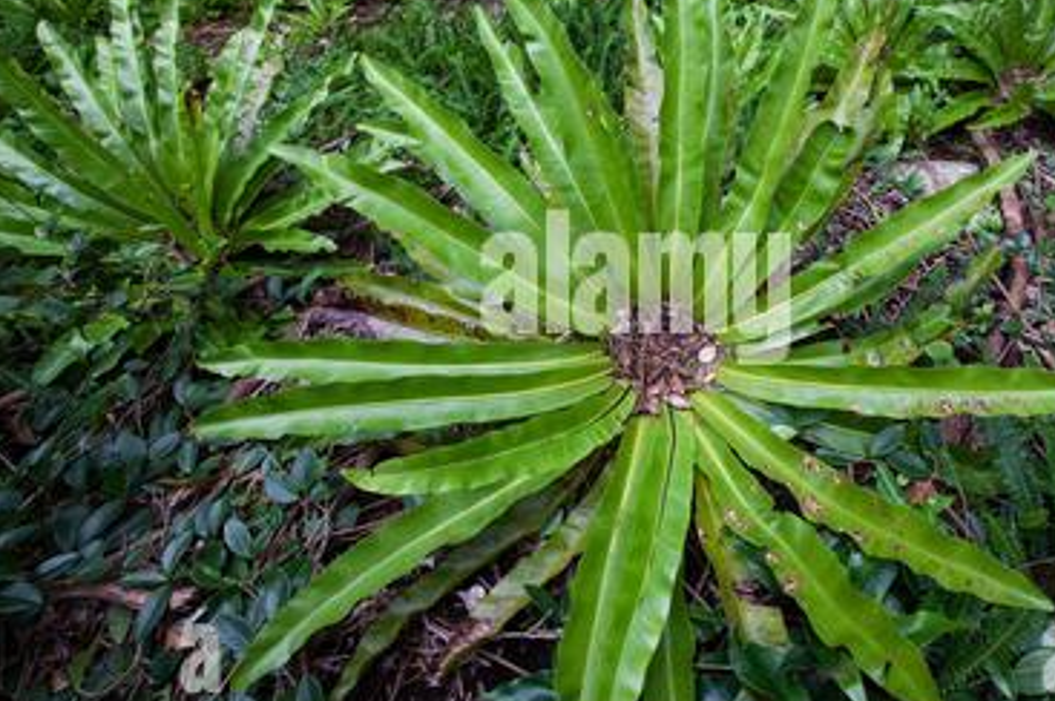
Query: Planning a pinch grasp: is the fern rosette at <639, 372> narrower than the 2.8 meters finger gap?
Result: Yes.
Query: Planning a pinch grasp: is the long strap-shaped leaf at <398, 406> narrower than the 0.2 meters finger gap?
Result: Yes.
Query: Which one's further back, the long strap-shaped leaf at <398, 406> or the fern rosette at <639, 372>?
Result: fern rosette
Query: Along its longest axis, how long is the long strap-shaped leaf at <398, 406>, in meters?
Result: 0.58
